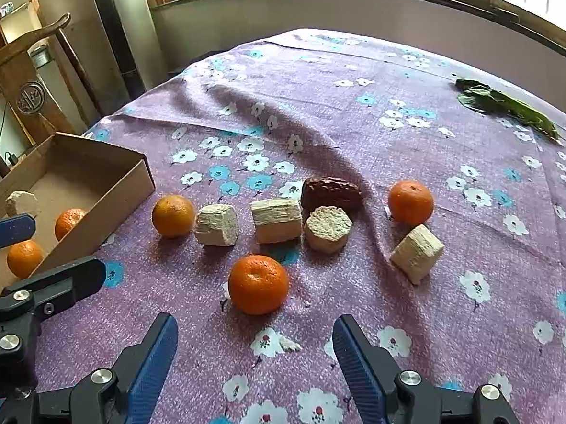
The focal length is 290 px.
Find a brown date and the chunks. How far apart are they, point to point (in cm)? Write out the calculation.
Brown date: at (330, 194), depth: about 19.5 cm
Chunks: at (276, 219), depth: about 18.6 cm
Offset across the image: about 4.3 cm
Depth offset = 19.5 - 18.6 = 0.9 cm
Straight-line distance = sqrt(offset across the image^2 + depth offset^2) = sqrt(4.3^2 + 0.9^2) = 4.4 cm
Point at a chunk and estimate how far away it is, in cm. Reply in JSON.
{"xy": [20, 203], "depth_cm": 23.5}
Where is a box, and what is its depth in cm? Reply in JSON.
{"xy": [124, 194], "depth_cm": 23.1}
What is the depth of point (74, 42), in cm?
138.1
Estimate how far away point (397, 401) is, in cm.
6.5
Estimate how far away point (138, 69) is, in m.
1.53
